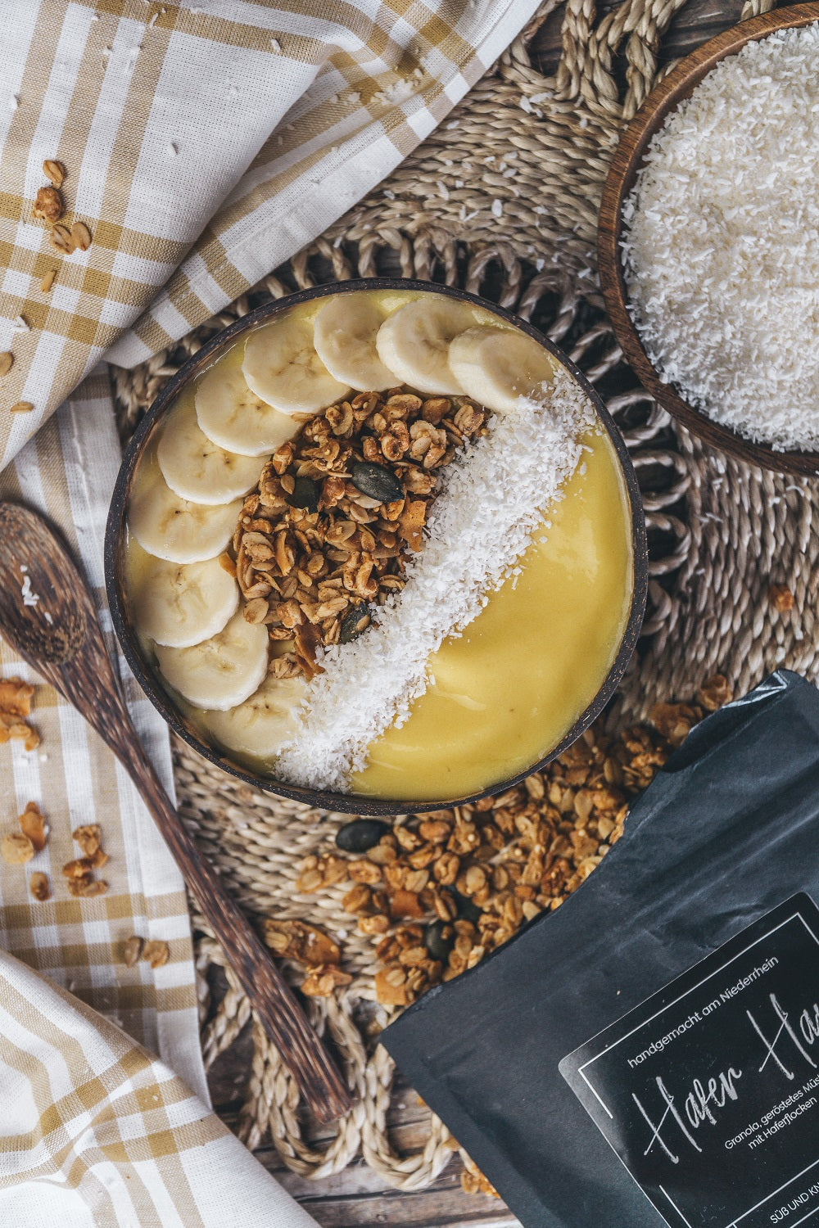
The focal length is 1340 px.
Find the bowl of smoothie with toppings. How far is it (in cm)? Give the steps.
Pixel: (378, 549)
Opposite edges: (110, 527), (644, 571)
Apparent span = √((644 − 110)² + (571 − 527)²) = 536 px
Actual span ≈ 13.4 cm
Depth = focal length × actual span / apparent span = 1340 × 13.4 / 536 = 33.5 cm
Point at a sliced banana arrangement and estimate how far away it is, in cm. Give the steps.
Pixel: (238, 456)
Opposite edges: (154, 658), (411, 294)
Apparent span = √((411 − 154)² + (658 − 294)²) = 446 px
Actual span ≈ 11.2 cm
Depth = focal length × actual span / apparent span = 1340 × 11.2 / 446 = 33.7 cm
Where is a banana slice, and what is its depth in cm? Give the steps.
Pixel: (238, 412)
Opposite edges: (206, 373), (270, 452)
Apparent span = √((270 − 206)² + (452 − 373)²) = 102 px
Actual span ≈ 2.5 cm
Depth = focal length × actual span / apparent span = 1340 × 2.5 / 102 = 32.8 cm
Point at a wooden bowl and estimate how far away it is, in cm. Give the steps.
Pixel: (119, 557)
Opposite edges: (108, 547), (646, 572)
Apparent span = √((646 − 108)² + (572 − 547)²) = 539 px
Actual span ≈ 13.5 cm
Depth = focal length × actual span / apparent span = 1340 × 13.5 / 539 = 33.6 cm
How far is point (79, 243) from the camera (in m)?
0.351
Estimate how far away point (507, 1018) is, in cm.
35.9
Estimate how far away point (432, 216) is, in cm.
37.3
